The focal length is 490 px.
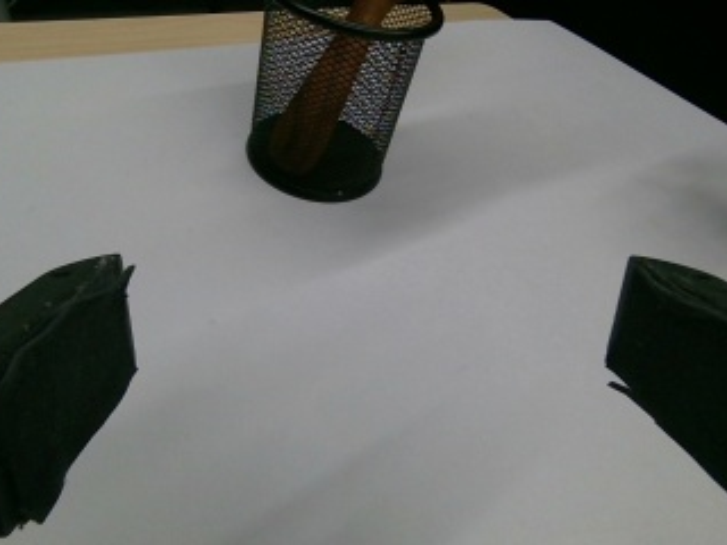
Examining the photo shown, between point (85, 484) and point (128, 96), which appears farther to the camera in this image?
point (128, 96)

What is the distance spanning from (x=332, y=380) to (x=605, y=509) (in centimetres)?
11.8

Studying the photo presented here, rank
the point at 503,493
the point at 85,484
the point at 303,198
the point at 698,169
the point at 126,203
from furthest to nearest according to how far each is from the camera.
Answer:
the point at 698,169 → the point at 303,198 → the point at 126,203 → the point at 503,493 → the point at 85,484

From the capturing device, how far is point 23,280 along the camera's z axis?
19.5 centimetres

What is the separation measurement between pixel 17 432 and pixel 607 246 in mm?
327

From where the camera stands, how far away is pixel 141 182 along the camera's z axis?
0.250m

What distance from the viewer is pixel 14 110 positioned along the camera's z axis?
0.262 metres

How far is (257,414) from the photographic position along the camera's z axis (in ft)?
0.607

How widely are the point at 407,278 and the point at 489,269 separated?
0.168ft

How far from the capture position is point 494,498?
188 millimetres

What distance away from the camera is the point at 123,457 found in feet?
0.531

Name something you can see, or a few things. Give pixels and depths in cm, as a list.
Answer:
- cup (341, 96): 23.0 cm

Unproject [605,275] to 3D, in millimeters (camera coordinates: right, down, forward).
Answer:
(142, 2, 297)

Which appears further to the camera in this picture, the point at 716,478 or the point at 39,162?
the point at 39,162

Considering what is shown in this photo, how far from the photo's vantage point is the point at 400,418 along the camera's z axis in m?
0.200

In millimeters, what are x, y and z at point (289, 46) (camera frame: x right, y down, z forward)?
(-34, -102, 220)

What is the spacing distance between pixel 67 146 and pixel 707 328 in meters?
0.285

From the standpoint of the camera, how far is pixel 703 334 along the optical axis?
7.5 cm
